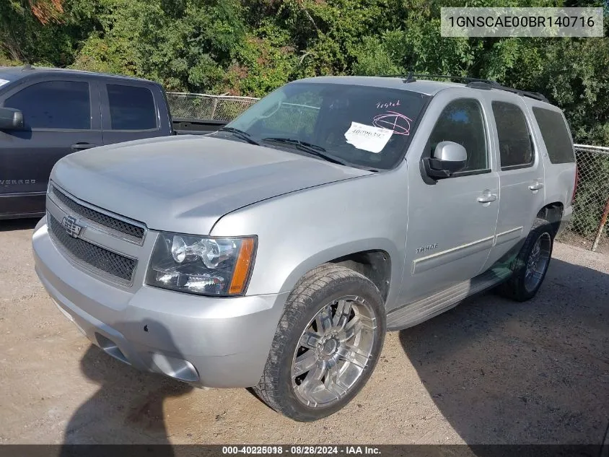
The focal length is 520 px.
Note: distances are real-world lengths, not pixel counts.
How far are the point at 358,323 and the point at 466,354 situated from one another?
1.38 metres

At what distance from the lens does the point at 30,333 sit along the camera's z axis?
12.4 ft

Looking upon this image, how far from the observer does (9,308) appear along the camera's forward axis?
4103 mm

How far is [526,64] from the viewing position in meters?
10.3

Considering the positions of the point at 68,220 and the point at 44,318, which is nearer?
the point at 68,220

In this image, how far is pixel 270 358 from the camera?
2.71 meters

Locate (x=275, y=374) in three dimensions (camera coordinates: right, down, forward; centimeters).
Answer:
(-15, 76, 273)

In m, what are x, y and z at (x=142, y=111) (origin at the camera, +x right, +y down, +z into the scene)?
(-1.96, -1.41, 6.34)

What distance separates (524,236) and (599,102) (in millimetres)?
5146

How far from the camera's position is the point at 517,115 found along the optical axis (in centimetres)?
462

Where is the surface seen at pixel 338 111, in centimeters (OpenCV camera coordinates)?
(25, -86, 386)

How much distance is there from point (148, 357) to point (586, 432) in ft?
9.00

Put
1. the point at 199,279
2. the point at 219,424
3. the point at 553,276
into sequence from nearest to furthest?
1. the point at 199,279
2. the point at 219,424
3. the point at 553,276

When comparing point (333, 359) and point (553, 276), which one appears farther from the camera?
point (553, 276)

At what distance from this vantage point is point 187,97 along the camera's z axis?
43.6ft

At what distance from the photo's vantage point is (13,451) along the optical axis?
267cm

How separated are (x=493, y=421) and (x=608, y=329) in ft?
7.64

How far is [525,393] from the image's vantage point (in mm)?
3673

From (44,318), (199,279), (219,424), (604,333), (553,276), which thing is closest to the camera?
(199,279)

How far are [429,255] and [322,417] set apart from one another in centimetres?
128

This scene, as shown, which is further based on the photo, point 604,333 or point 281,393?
point 604,333

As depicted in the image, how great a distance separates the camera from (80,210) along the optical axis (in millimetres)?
2893

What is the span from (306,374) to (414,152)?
5.12 ft
